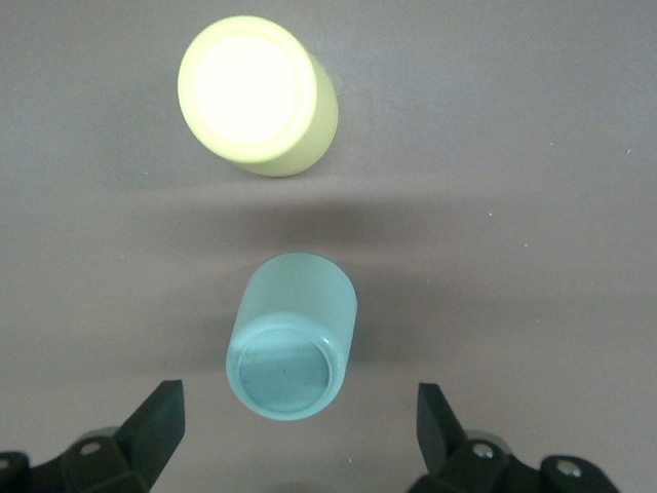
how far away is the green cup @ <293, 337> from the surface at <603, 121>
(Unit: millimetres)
225

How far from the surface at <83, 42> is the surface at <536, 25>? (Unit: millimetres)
264

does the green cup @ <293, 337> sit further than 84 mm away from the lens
Yes

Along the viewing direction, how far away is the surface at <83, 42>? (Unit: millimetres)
231

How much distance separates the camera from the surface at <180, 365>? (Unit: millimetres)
277

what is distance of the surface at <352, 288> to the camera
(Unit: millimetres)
258

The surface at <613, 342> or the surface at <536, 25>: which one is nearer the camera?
surface at <536, 25>

